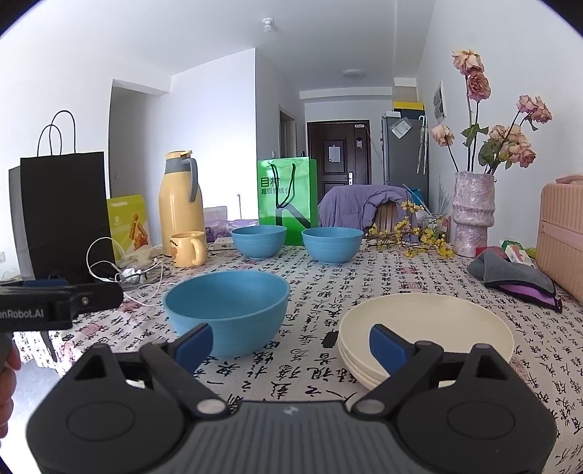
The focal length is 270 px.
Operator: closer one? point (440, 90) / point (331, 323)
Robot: Point (331, 323).
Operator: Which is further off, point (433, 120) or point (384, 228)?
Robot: Point (433, 120).
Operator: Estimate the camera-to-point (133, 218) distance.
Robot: Approx. 0.72 metres.
